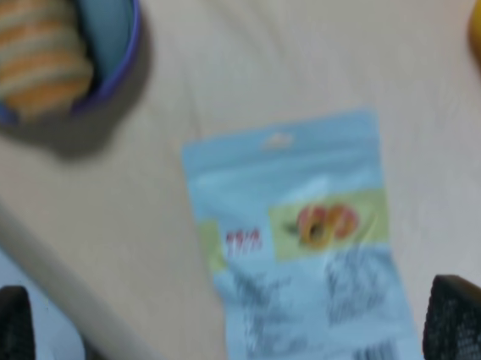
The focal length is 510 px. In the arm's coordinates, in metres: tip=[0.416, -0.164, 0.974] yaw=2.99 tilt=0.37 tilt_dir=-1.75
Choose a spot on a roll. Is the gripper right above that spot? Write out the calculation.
Roll: pixel (25, 42)
Going straight down, the gripper lands at: (211, 224)
Gap right in the picture ≈ -0.106 m
Gap up in the picture ≈ 0.111 m
Picture right, in the arm's axes = (cos(yaw), sin(yaw)) = (cos(2.99), sin(2.99)) = (-0.989, 0.151)
Picture up, in the arm's axes = (-sin(yaw), cos(yaw)) = (-0.151, -0.989)
Move = gap right × picture right + gap up × picture up = -0.106 × (-0.989, 0.151) + 0.111 × (-0.151, -0.989) = (0.088, -0.126) m
Target = tip + move = (0.416, -0.164) + (0.088, -0.126) = (0.504, -0.290) m
Distance to move = √(0.088² + (-0.126)²) = 0.154 m
Lined up (within 0.02 m)? 0.154 ≥ 0.02, so no
